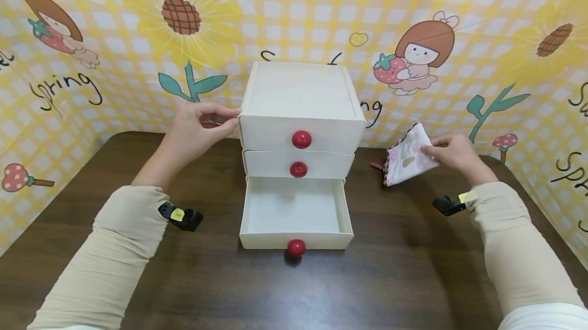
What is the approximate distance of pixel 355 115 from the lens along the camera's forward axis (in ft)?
1.256

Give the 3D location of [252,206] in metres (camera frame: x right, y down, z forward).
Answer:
(-0.082, 0.091, 0.500)

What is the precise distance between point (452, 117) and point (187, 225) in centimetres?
57.6

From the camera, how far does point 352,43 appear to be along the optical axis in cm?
46.2

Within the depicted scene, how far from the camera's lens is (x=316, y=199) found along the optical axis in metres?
0.521

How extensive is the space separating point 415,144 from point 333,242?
0.281 m

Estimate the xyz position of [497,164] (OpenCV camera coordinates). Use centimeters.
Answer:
(51.5, 0.0, 64.0)

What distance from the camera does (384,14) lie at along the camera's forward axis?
41.8 centimetres

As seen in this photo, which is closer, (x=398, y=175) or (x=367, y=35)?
(x=367, y=35)

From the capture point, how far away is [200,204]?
1.631 ft

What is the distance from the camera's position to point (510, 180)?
0.606 metres

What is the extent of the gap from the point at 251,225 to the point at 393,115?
1.320 feet

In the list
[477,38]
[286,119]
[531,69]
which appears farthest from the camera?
[531,69]

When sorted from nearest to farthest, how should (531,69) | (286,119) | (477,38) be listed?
(286,119)
(477,38)
(531,69)

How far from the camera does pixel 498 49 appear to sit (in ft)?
1.440

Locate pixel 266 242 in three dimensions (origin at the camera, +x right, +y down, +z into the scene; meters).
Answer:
(-0.045, 0.140, 0.409)

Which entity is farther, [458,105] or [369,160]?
[369,160]

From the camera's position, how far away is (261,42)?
1.533ft

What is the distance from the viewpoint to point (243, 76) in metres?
0.524

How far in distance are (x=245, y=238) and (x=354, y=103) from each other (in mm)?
296

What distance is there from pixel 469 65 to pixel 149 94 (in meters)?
0.620

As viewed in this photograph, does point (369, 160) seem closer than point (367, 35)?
No

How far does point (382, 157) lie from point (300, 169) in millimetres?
296
